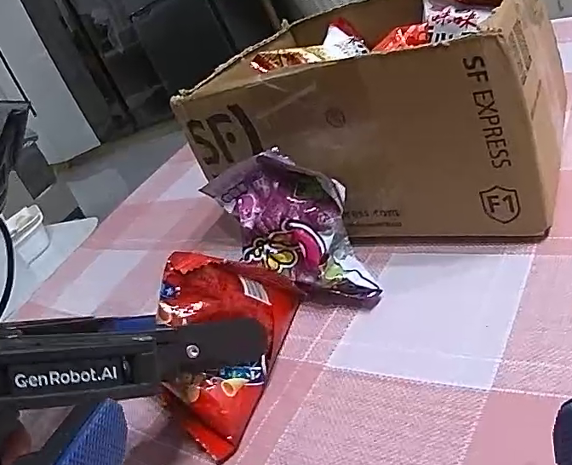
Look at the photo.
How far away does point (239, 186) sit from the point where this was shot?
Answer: 30.3 cm
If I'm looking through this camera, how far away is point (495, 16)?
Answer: 20.8 cm
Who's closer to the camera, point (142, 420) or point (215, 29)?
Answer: point (142, 420)
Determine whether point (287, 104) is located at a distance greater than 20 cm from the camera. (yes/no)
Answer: yes
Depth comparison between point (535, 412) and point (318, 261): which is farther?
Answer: point (318, 261)
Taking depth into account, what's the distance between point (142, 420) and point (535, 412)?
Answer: 20.7 cm
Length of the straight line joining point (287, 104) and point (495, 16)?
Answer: 11.8 cm
